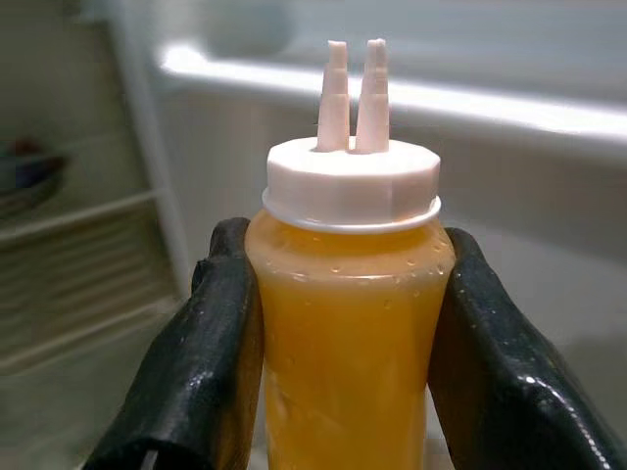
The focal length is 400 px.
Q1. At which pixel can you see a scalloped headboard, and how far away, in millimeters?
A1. This photo doesn't show any scalloped headboard.

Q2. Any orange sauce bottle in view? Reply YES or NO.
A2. YES

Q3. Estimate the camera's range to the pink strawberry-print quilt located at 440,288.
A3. I'd need a view that shows the pink strawberry-print quilt, and this one doesn't.

